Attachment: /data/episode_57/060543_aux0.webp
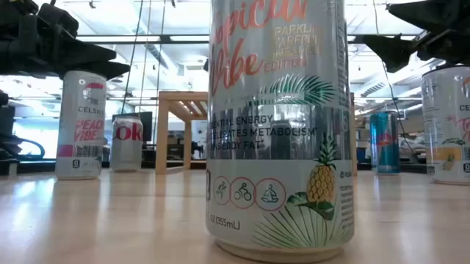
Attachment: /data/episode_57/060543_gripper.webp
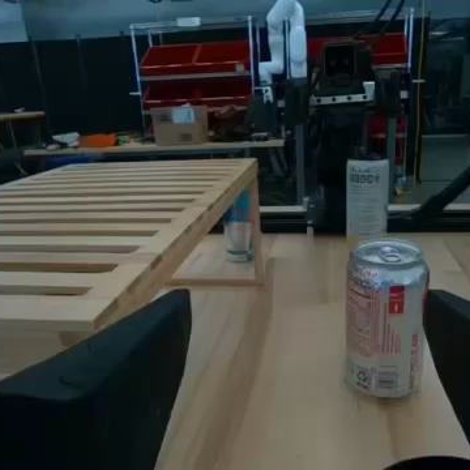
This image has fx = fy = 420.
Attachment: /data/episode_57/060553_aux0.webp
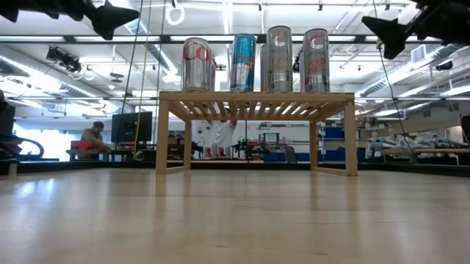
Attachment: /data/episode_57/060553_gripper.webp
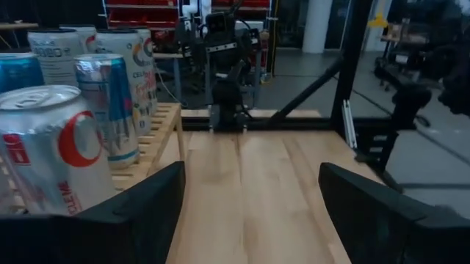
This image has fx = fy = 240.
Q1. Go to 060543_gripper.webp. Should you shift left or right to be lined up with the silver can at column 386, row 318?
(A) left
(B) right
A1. (B) right

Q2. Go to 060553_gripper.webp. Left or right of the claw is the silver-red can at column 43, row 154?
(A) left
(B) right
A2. (A) left

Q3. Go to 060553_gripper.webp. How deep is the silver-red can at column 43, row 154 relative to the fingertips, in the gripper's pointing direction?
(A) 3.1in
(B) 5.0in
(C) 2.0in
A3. (C) 2.0in

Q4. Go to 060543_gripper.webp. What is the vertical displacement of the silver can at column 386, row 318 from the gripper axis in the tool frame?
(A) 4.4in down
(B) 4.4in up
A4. (A) 4.4in down

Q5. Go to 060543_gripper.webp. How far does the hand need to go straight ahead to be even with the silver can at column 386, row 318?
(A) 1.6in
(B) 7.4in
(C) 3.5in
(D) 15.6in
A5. (B) 7.4in

